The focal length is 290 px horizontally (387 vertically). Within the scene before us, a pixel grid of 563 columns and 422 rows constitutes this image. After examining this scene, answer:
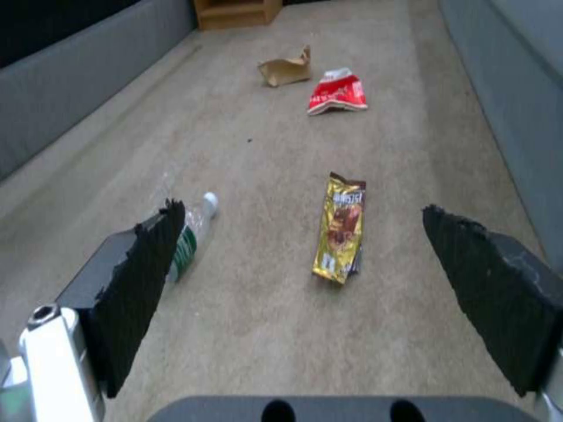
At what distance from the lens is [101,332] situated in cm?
6.5

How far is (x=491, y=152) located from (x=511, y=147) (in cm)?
5.9

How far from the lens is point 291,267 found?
0.476 meters

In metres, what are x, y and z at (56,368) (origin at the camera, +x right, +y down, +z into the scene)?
(-0.042, 0.022, 0.053)

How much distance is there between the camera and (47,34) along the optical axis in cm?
89.2

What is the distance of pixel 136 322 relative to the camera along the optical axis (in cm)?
7.9

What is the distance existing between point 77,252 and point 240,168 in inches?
14.12

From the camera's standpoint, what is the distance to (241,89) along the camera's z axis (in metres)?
0.976

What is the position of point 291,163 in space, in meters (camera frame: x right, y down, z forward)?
(0.022, -0.085, 0.664)

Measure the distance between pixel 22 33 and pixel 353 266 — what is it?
3.451 ft

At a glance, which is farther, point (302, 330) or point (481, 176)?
point (481, 176)

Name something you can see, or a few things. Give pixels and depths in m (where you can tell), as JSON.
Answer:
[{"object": "yellow-brown snack wrapper", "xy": [342, 227], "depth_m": 0.505}, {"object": "clear bottle", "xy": [190, 240]}, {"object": "tan paper bag", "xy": [285, 70], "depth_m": 0.934}, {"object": "red-and-white packet", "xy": [338, 93], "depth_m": 0.803}]

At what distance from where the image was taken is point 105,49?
1.058 m

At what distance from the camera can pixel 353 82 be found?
0.788 meters

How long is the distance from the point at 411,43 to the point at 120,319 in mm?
1198

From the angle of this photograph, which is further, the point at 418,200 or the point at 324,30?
the point at 324,30

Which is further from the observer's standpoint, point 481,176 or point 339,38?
point 339,38

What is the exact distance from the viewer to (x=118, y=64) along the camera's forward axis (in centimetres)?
111.6
